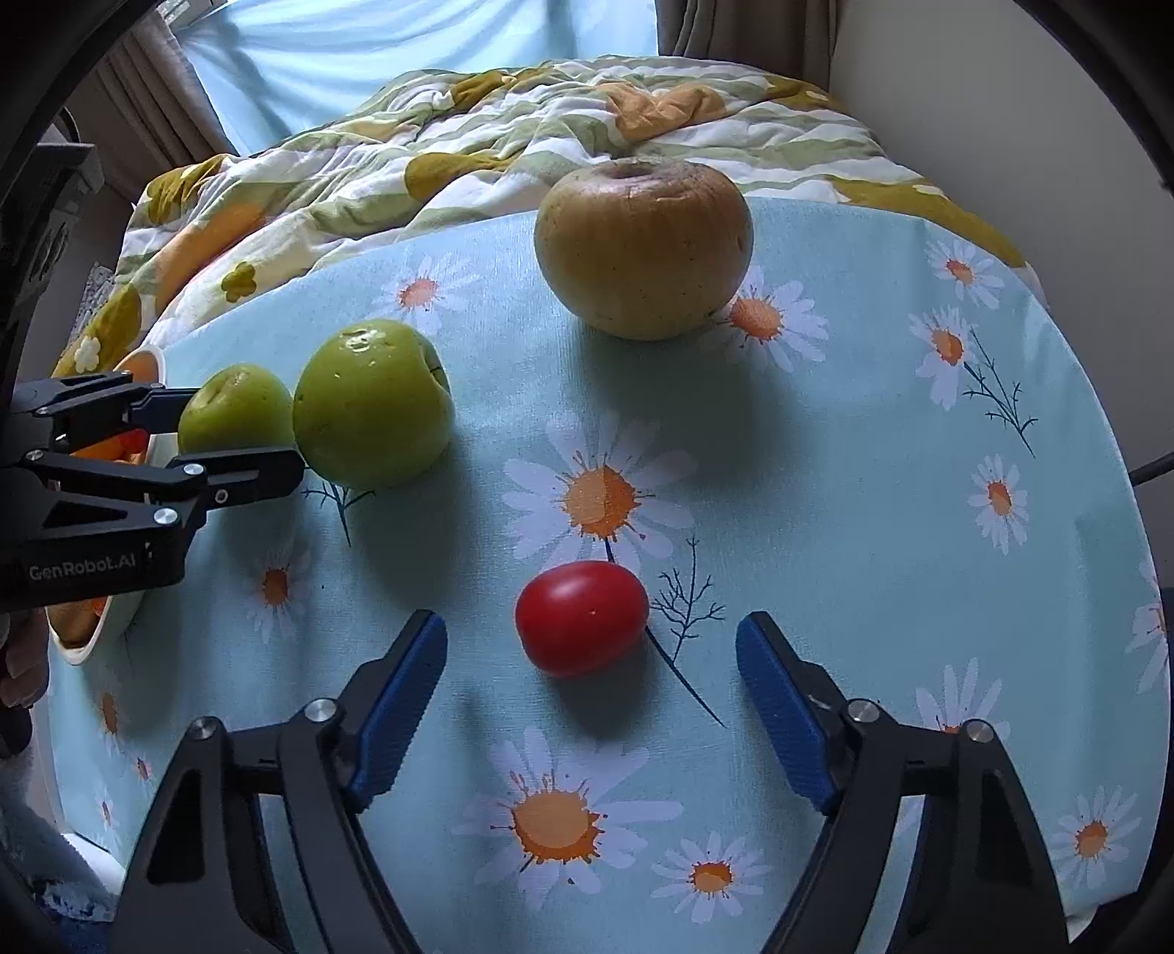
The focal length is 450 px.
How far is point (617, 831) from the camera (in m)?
0.107
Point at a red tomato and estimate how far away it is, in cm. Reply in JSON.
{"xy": [580, 614], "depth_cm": 10.7}
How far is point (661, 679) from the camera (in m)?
0.122
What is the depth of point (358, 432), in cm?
11.3
